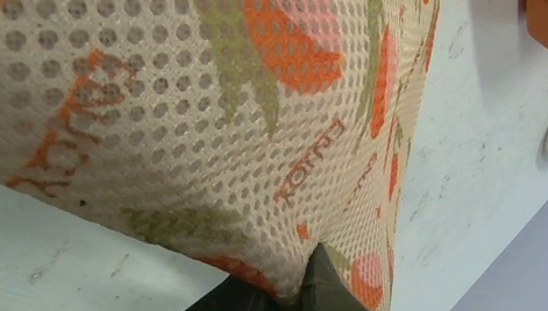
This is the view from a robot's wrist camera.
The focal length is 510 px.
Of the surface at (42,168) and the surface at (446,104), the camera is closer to the surface at (42,168).
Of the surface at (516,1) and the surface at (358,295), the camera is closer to the surface at (358,295).
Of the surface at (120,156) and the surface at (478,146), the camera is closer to the surface at (120,156).
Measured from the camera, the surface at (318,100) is 4.1 in away.
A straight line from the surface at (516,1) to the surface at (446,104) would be 3.2 in long.
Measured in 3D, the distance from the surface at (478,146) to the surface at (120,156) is 16.2 in.
